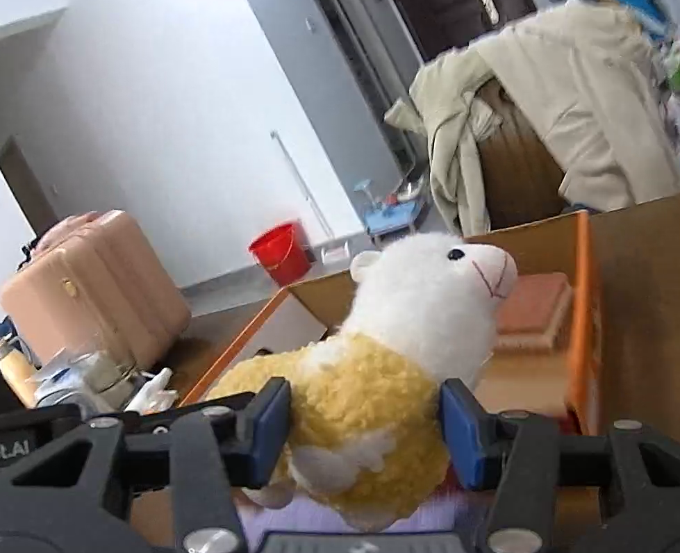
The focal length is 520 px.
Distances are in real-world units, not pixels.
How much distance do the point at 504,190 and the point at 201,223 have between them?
9.031 feet

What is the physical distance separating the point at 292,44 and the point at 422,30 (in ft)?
6.310

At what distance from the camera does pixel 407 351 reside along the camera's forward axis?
14.0cm

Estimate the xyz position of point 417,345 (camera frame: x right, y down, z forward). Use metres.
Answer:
(0.021, 0.019, 0.141)

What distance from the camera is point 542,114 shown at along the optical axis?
2.988 ft

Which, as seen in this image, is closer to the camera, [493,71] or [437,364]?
[437,364]

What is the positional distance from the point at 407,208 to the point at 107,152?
2224 millimetres

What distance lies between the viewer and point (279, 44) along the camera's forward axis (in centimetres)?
267.1

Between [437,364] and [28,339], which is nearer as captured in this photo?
[437,364]

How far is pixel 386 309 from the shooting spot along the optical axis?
5.92 inches

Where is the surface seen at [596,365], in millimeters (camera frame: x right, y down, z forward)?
(159, 56, 291)

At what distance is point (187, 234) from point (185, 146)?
67.6 centimetres

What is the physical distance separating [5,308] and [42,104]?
11.638 feet

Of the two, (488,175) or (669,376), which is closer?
(669,376)

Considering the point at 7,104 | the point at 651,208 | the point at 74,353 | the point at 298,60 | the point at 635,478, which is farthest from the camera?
the point at 7,104

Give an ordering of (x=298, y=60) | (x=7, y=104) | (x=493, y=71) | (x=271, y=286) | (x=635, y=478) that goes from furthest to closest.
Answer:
(x=7, y=104), (x=271, y=286), (x=298, y=60), (x=493, y=71), (x=635, y=478)

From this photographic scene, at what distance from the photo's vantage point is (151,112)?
3.108 m

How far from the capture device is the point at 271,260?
3031mm

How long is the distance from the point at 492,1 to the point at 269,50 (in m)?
2.355

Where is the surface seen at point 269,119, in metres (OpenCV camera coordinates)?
(-0.408, -0.886, 2.826)

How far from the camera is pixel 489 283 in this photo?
158 millimetres

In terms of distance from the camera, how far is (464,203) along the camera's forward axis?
1.045 m

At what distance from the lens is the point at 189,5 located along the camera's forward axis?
102.23 inches
